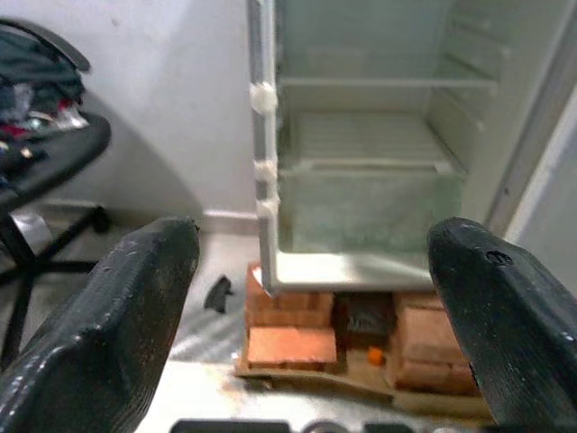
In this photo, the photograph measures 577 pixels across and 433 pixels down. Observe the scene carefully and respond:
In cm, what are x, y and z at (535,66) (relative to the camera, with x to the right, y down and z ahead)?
(34.6, -21.1, 51.6)

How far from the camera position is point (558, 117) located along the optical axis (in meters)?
0.524

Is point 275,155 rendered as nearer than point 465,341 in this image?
No

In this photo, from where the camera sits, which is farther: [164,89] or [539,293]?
[164,89]

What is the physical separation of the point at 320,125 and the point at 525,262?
2.730 ft

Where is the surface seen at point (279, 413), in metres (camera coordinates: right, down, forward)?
(-0.023, 0.437, 0.814)

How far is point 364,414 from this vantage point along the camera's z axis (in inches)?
32.14

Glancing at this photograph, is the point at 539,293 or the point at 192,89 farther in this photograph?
the point at 192,89

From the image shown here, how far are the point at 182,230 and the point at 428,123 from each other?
3.000ft

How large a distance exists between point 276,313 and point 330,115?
48.9 cm

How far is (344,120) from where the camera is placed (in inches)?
35.09

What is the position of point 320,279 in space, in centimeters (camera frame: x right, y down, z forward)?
(6.5, 13.4, 78.3)

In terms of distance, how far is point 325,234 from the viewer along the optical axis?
80.4 cm

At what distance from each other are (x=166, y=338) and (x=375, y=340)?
94.2 centimetres

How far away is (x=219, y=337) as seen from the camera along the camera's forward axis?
967 millimetres

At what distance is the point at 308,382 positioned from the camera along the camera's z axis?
0.845 m

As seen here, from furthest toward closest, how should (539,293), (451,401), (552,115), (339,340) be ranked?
(339,340) > (451,401) > (552,115) > (539,293)

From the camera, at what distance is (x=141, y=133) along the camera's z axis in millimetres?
1069

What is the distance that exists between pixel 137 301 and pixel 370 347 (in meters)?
0.944

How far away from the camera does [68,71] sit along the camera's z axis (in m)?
0.847

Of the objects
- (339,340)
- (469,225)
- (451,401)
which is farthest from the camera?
(339,340)

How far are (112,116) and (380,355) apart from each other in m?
0.967

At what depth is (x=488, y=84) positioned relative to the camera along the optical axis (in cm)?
61.5
